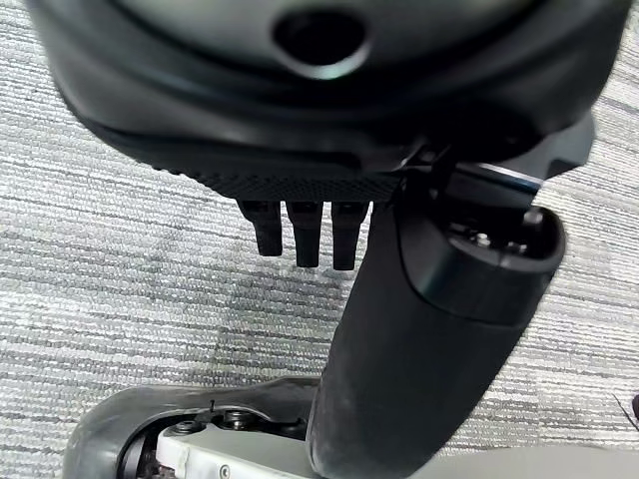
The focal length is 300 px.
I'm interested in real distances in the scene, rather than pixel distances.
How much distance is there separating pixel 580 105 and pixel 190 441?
0.531 ft

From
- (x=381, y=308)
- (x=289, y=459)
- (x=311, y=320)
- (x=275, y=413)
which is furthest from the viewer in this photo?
(x=311, y=320)

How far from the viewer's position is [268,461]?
0.113m

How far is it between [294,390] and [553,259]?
0.173m

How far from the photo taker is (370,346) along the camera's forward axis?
6.7 cm

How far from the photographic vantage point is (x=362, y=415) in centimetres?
7.7

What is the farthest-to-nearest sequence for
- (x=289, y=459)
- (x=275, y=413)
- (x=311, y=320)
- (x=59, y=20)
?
(x=311, y=320), (x=275, y=413), (x=289, y=459), (x=59, y=20)

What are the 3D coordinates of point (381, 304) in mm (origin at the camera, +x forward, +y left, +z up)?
(63, -10, -11)

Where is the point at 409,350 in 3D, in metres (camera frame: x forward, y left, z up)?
(0.062, -0.015, -0.020)

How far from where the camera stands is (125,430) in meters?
0.139

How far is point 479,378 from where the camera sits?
6.1 centimetres

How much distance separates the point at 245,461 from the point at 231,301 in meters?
0.116

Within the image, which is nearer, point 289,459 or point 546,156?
point 546,156

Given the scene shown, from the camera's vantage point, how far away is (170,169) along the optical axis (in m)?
0.062

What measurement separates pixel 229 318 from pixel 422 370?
0.176 meters

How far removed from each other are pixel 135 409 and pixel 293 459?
94 mm

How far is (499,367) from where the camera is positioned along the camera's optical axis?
61 mm

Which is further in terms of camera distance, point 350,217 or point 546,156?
point 350,217

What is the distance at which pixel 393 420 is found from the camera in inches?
2.90

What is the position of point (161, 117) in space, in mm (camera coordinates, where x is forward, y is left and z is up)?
(47, 27, 21)

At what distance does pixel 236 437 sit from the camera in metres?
0.131

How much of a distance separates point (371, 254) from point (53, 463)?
23.1 centimetres
